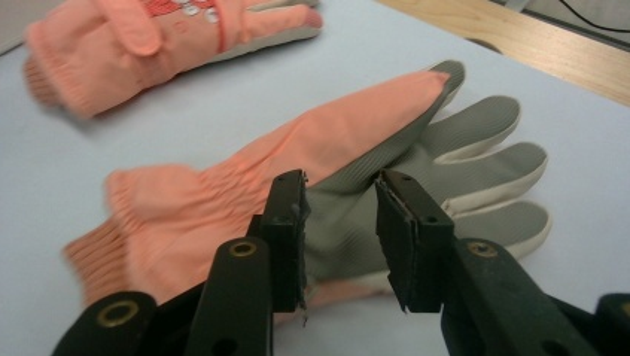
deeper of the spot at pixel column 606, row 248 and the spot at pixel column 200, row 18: spot at pixel column 200, row 18
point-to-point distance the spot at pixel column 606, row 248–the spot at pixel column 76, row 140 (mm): 318
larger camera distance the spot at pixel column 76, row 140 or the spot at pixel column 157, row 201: spot at pixel column 76, row 140
